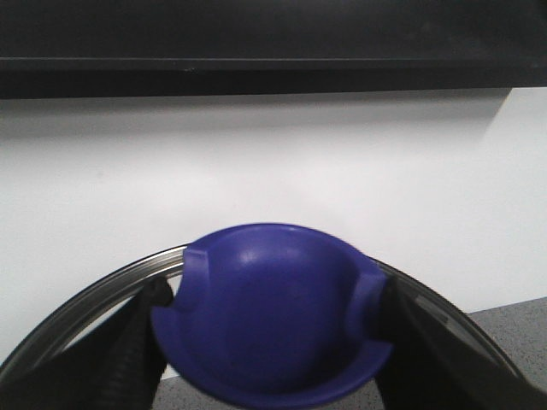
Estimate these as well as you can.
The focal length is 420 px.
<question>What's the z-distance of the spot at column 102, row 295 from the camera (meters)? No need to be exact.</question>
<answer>0.15</answer>
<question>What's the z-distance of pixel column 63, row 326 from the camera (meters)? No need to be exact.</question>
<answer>0.14</answer>
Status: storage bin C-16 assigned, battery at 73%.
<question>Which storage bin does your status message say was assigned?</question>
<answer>The assigned storage bin is C-16.</answer>
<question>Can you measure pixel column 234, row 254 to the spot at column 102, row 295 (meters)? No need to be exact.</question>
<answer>0.06</answer>
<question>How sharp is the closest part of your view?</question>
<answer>Somewhat blurry up close</answer>
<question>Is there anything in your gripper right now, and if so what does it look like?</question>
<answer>A rounded dark blue-purple object</answer>
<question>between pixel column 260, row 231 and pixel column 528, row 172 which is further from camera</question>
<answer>pixel column 528, row 172</answer>
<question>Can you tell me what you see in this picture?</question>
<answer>A smooth, rounded dark blue-purple object is close to the camera in front of a curved, dark ring-like rim, with a plain white surface behind it, a black band across the top and a speckled grey surface below.</answer>
